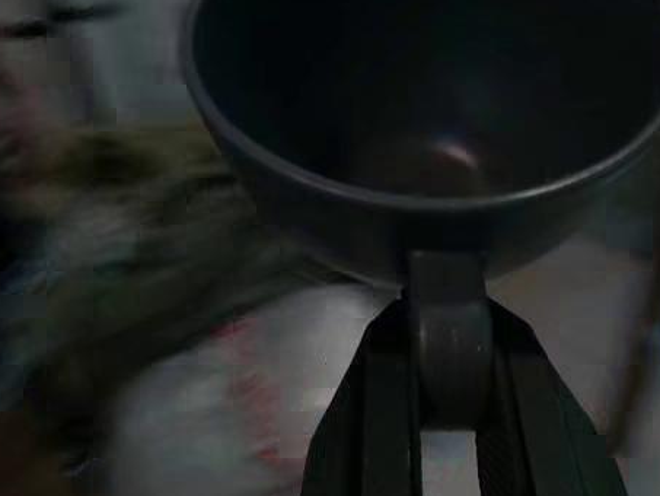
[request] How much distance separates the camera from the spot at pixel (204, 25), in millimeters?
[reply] 124 mm
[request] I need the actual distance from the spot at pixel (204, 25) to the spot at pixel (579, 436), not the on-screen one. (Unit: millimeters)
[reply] 104 mm
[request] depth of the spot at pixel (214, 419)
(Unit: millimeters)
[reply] 757 mm
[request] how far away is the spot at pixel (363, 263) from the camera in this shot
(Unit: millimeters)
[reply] 116 mm
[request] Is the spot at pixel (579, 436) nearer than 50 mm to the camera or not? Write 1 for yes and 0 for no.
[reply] 0
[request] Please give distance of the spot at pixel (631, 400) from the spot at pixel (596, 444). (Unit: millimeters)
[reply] 882 mm
